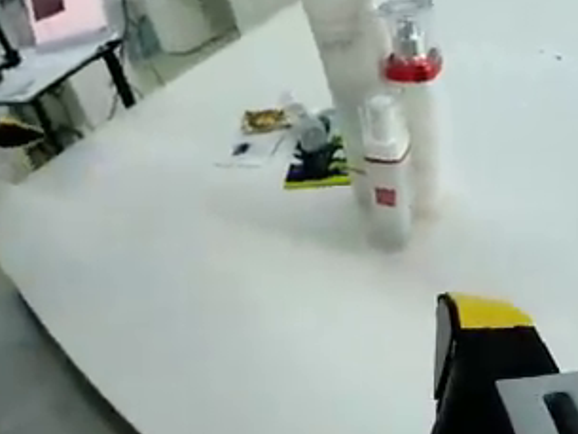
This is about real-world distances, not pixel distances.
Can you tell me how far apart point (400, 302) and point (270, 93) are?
16.76 inches

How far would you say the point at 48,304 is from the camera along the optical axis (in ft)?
1.109

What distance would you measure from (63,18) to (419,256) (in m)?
0.880

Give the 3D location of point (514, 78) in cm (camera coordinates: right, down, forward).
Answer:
(30.4, -15.6, 44.5)

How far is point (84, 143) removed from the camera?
25.10 inches

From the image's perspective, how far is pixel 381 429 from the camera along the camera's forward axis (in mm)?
206

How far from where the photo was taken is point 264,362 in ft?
0.854

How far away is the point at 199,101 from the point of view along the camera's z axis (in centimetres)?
65.1

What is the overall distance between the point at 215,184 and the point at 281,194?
0.283ft

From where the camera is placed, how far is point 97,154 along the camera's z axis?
1.935ft

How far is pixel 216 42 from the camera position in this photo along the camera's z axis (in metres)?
3.638

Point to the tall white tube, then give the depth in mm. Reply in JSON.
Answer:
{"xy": [342, 78], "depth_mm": 289}

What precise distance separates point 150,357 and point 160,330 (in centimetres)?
2.5

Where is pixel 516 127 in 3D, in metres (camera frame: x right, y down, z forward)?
(0.247, -0.077, 0.373)

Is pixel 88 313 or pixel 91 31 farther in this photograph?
pixel 91 31

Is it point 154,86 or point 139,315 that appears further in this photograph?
point 154,86

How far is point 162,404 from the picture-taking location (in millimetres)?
245

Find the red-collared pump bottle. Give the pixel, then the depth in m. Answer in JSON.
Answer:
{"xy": [414, 97], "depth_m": 0.259}

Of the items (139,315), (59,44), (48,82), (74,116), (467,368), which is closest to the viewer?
(467,368)

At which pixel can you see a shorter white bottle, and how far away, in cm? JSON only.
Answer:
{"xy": [385, 173], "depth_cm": 26.4}
